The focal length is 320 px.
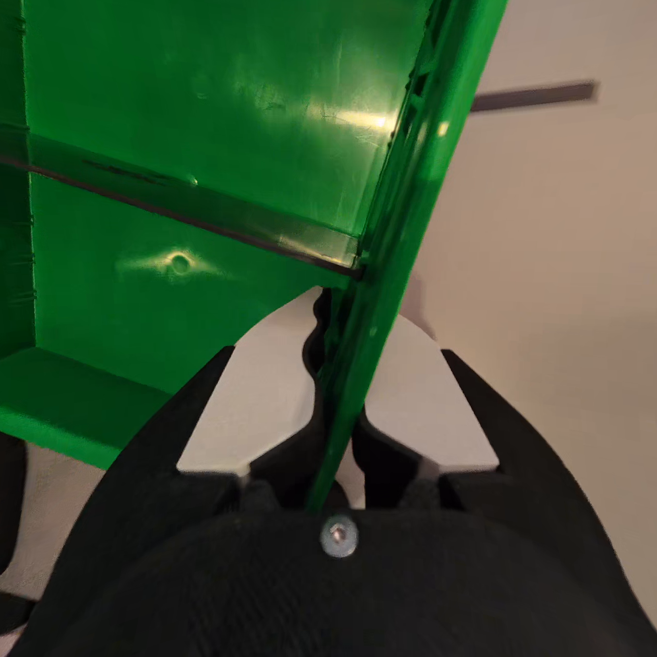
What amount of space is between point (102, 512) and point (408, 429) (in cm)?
6.0

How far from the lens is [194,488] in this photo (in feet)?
0.21

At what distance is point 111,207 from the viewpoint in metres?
0.17

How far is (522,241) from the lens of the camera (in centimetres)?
30.8

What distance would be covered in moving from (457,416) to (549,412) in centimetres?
28.7

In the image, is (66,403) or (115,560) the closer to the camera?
(115,560)

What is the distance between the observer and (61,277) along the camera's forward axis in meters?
0.20

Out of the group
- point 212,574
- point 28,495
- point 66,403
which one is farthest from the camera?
point 28,495

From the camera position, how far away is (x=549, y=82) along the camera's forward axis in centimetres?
31.0

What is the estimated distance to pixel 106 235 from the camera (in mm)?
181

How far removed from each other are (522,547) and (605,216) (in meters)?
0.37

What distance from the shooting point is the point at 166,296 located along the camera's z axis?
7.35 inches

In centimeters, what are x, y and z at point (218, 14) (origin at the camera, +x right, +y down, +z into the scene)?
(-4.7, -13.7, 13.5)

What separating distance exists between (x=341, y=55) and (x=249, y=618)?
0.581ft

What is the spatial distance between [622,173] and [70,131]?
1.432 feet

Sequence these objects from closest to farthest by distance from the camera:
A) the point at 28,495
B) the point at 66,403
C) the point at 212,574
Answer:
1. the point at 212,574
2. the point at 66,403
3. the point at 28,495

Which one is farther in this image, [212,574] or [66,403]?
[66,403]

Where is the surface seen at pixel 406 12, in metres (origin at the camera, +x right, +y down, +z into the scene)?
(0.032, -0.128, 0.121)

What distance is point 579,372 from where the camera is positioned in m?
0.29

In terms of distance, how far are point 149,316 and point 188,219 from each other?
110mm

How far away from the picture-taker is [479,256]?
31.7cm

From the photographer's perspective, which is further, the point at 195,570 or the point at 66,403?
the point at 66,403

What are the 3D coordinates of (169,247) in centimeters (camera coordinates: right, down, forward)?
(-8.5, -4.5, 17.7)
